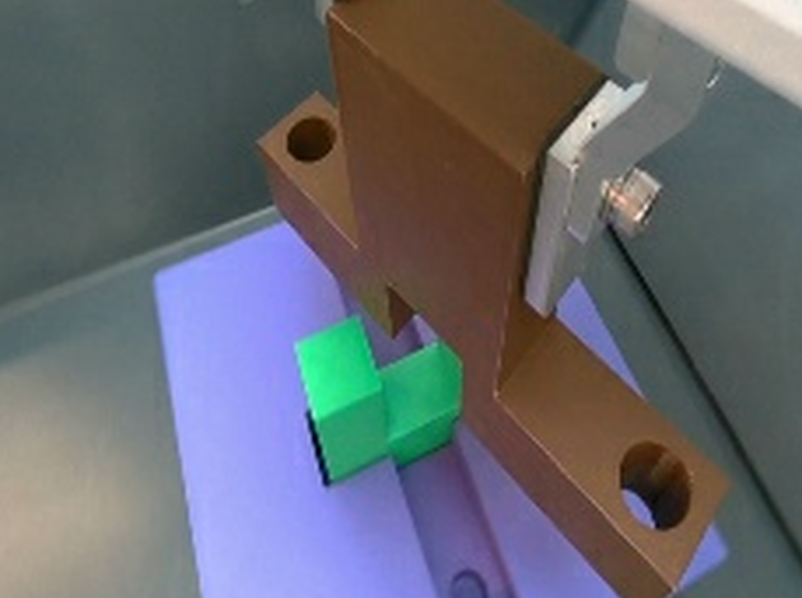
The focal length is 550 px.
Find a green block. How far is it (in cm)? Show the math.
Pixel: (341, 382)
Opposite edges: (310, 408), (384, 389)
Span in the image = √((384 − 310)² + (408 − 389)²) = 76 px
True span ≈ 3.1 cm
Distance from the camera = focal length × true span ÷ span in the image = 550 × 3.1 ÷ 76 = 22.4 cm
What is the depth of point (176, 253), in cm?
38.9
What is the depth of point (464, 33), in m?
0.125
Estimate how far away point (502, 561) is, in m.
0.259
